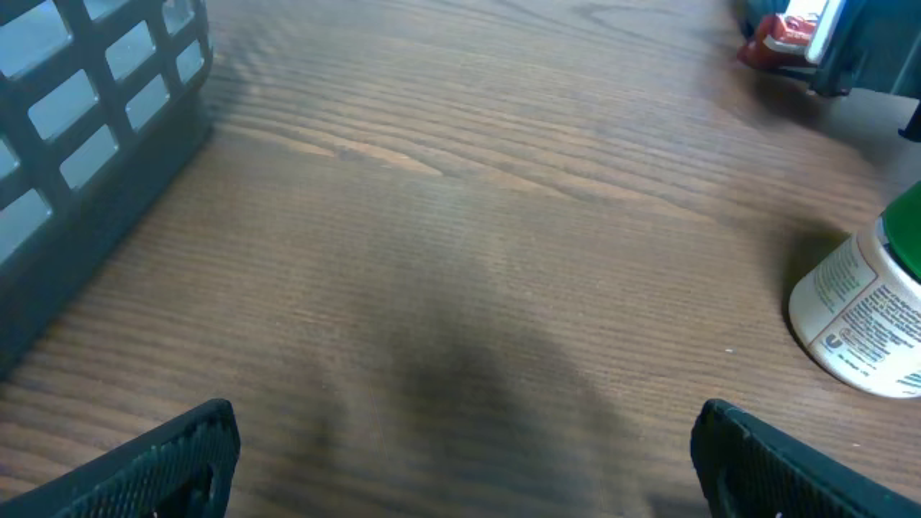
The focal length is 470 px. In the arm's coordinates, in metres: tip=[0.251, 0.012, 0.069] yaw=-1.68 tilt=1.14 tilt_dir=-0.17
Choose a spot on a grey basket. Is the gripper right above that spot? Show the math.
Grey basket: at (104, 58)
Where the gripper would land: (428, 505)
Gap right in the picture ≈ -0.124 m
Gap up in the picture ≈ 0.118 m
Picture right, in the arm's axes = (cos(yaw), sin(yaw)) = (cos(-1.68), sin(-1.68)) = (-0.109, -0.994)
Picture up, in the arm's axes = (-sin(yaw), cos(yaw)) = (0.994, -0.109)
Move = gap right × picture right + gap up × picture up = -0.124 × (-0.109, -0.994) + 0.118 × (0.994, -0.109) = (0.131, 0.110) m
Target = tip + move = (0.251, 0.012) + (0.131, 0.110) = (0.382, 0.122) m
Length of the move = √(0.131² + 0.110²) = 0.171 m
Lined up (within 0.02 m)? 0.171 ≥ 0.02, so no
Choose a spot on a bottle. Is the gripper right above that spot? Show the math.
Bottle: at (855, 300)
Where the gripper would land: (428, 505)
Gap right in the picture ≈ 0.168 m
Gap up in the picture ≈ 0.073 m
Picture right, in the arm's axes = (cos(yaw), sin(yaw)) = (cos(-1.68), sin(-1.68)) = (-0.109, -0.994)
Picture up, in the arm's axes = (-sin(yaw), cos(yaw)) = (0.994, -0.109)
Move = gap right × picture right + gap up × picture up = 0.168 × (-0.109, -0.994) + 0.073 × (0.994, -0.109) = (0.054, -0.175) m
Target = tip + move = (0.251, 0.012) + (0.054, -0.175) = (0.305, -0.163) m
Length of the move = √(0.054² + (-0.175)²) = 0.183 m
Lined up (within 0.02 m)? 0.183 ≥ 0.02, so no
